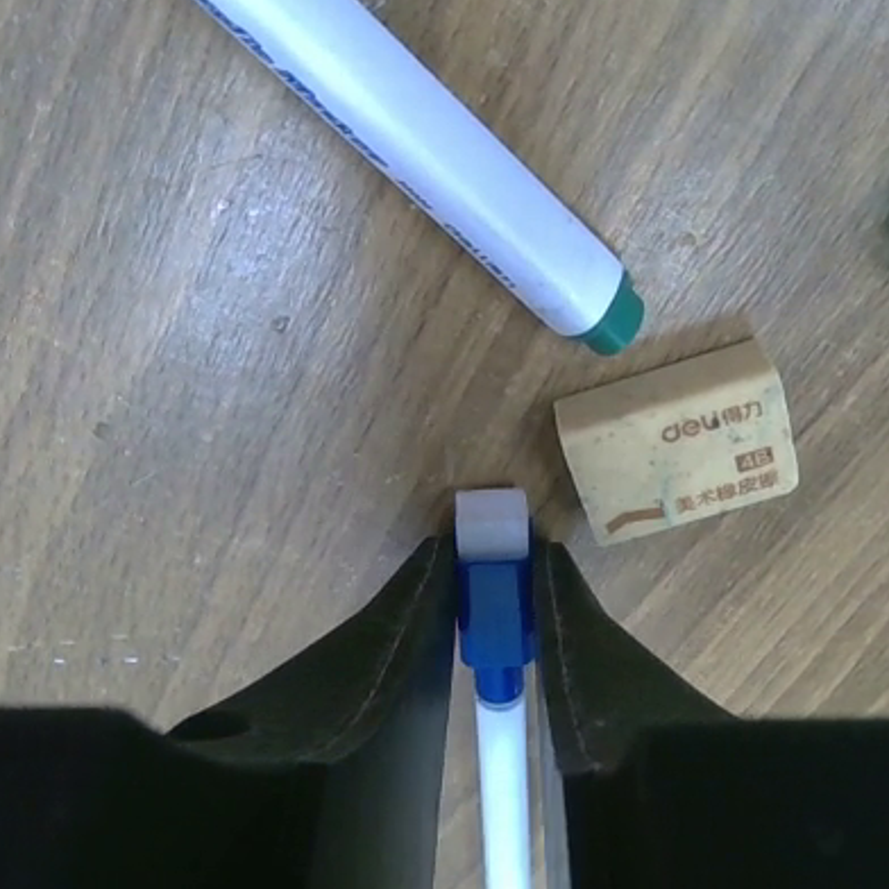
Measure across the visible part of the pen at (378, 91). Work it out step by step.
True size ≈ 1.3 cm
Opposite edges: (341, 132), (411, 56)
Size in pixels = sqrt((411 - 341)^2 + (132 - 56)^2) = 103 px
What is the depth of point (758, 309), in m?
0.13
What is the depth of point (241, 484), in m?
0.14
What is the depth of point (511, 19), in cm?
10.9
